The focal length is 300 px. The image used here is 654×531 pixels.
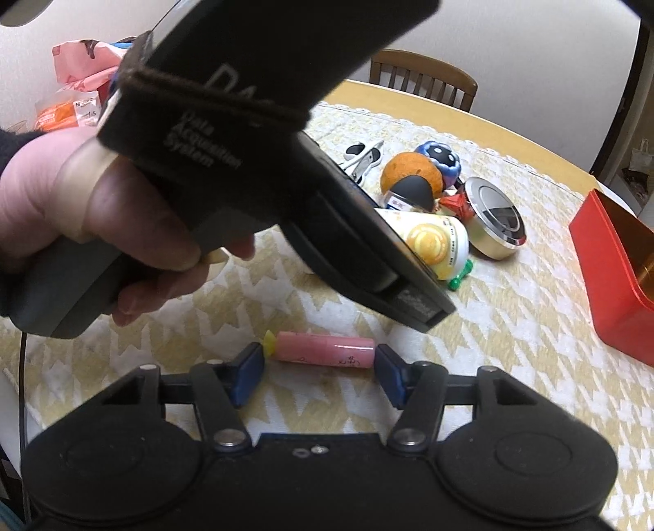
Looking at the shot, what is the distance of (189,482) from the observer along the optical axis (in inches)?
1.61

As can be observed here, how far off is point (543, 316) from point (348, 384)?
170mm

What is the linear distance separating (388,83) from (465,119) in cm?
75.4

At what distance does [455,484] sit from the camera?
4.0cm

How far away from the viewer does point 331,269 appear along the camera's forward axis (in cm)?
7.6

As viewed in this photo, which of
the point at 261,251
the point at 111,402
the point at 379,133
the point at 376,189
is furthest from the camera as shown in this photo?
the point at 379,133

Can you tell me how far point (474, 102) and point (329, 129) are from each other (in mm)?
994

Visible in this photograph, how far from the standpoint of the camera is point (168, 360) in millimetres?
158

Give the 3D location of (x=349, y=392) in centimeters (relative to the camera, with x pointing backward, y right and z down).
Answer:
(-15.6, 1.5, 6.1)

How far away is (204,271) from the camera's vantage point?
4.67 inches

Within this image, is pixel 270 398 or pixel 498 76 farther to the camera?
pixel 498 76

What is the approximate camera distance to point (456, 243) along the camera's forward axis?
0.177 meters

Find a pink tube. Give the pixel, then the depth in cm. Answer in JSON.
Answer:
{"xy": [325, 351], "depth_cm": 15.4}

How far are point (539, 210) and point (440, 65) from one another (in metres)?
0.888

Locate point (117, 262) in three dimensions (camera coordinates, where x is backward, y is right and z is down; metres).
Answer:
(-0.083, -0.066, -0.006)

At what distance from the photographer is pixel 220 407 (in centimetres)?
6.7

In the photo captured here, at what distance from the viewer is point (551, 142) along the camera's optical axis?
910mm

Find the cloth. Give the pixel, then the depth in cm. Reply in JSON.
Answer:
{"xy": [511, 327], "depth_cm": 18.8}

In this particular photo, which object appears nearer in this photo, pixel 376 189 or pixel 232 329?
pixel 232 329
